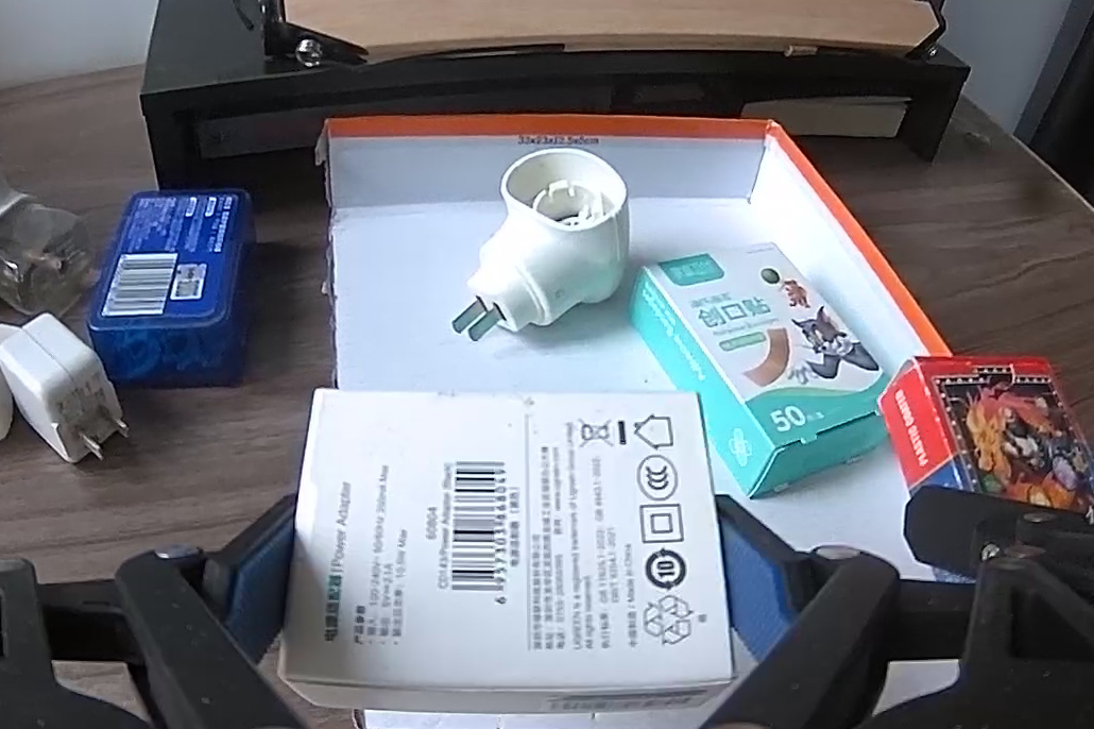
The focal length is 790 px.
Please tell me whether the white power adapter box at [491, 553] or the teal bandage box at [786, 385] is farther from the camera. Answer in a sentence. Ranking the white power adapter box at [491, 553] and the teal bandage box at [786, 385] by depth, the farther comes out as the teal bandage box.
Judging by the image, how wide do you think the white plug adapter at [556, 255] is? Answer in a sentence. The span of the white plug adapter at [556, 255] from edge to edge is 5.4 cm.
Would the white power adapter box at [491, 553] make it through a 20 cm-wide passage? Yes.
